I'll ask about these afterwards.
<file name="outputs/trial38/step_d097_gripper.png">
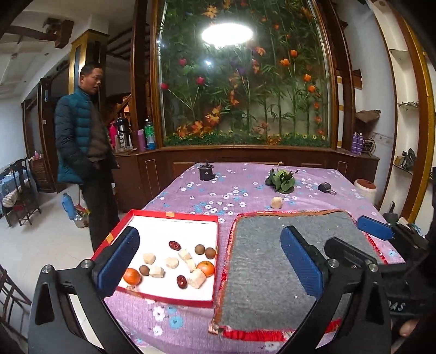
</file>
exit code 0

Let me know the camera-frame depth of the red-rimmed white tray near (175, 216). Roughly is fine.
46 centimetres
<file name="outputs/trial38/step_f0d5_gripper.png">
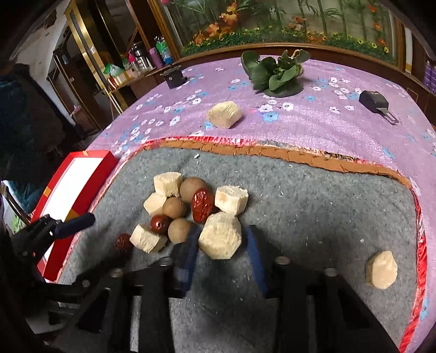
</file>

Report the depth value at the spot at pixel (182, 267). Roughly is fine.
7 centimetres
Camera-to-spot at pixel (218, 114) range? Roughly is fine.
21 centimetres
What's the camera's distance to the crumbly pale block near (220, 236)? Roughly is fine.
10 centimetres
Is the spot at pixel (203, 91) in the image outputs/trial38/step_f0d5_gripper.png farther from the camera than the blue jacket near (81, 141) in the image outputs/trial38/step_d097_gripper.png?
nope
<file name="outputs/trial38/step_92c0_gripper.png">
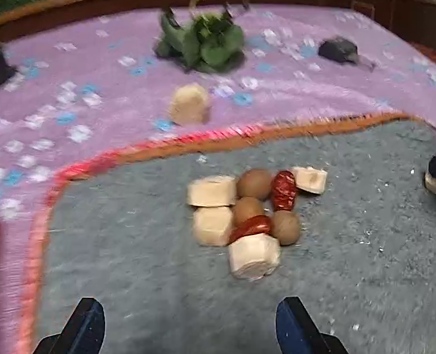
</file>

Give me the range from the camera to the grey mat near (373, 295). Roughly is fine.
19 centimetres
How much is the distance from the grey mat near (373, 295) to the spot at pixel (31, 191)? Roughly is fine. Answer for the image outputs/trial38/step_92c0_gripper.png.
28 centimetres
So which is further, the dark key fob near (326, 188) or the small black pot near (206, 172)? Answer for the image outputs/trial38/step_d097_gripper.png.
the small black pot
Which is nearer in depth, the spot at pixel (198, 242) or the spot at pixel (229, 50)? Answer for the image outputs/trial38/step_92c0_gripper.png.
the spot at pixel (198, 242)
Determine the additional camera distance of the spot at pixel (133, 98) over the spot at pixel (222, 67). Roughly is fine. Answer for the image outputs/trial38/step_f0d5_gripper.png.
132 centimetres
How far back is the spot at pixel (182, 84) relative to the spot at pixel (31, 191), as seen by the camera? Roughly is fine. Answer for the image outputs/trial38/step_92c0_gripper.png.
13 centimetres
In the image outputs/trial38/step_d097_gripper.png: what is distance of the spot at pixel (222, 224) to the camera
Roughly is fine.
45 centimetres
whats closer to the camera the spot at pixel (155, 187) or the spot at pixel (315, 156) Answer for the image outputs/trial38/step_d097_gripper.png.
the spot at pixel (315, 156)
